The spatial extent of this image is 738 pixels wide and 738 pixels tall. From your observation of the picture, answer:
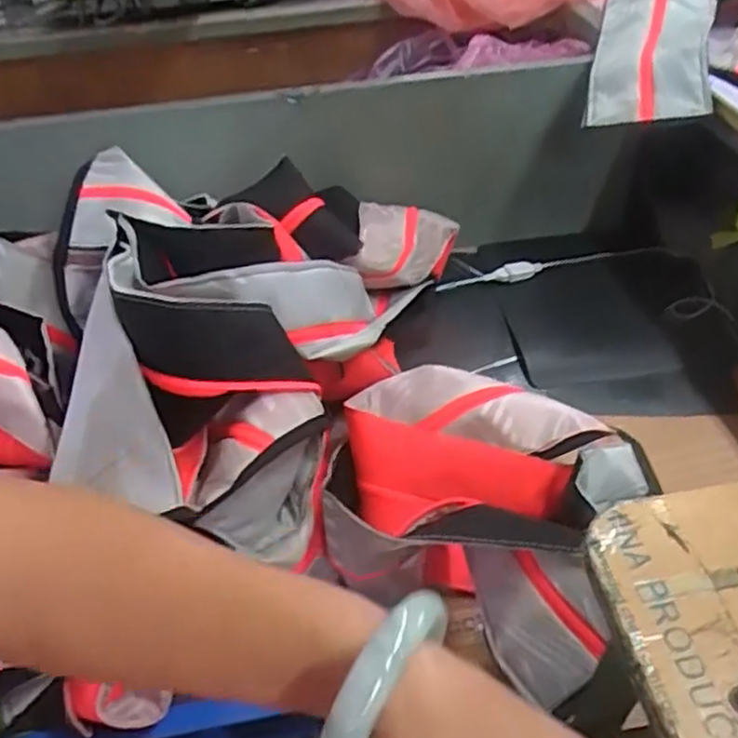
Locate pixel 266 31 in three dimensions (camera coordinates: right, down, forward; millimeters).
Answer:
(-157, -521, 1151)

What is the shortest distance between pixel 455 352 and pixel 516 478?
0.793 ft

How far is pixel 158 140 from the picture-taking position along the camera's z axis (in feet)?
2.870

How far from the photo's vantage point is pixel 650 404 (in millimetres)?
790

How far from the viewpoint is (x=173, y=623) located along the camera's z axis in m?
0.285

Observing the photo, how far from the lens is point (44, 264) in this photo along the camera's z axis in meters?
0.797

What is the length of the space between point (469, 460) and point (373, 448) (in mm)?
84

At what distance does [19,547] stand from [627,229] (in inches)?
36.46

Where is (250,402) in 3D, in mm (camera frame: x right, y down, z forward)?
(-86, 25, 542)

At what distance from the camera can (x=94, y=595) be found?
0.979 ft

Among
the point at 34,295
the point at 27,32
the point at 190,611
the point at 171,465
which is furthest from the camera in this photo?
the point at 27,32

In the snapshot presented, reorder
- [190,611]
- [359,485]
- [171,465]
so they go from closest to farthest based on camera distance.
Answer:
[190,611] → [171,465] → [359,485]

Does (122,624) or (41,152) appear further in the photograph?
(41,152)

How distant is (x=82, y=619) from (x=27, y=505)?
0.168ft

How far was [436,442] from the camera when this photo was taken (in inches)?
24.84

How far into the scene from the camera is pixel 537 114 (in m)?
0.939

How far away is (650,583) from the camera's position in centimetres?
35.3

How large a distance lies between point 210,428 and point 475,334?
392 millimetres

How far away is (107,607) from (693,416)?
2.139ft

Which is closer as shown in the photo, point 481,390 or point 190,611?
point 190,611

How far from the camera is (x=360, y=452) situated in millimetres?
647

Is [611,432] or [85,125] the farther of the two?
[85,125]

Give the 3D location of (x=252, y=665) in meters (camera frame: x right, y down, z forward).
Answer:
(-0.043, 0.110, 0.273)
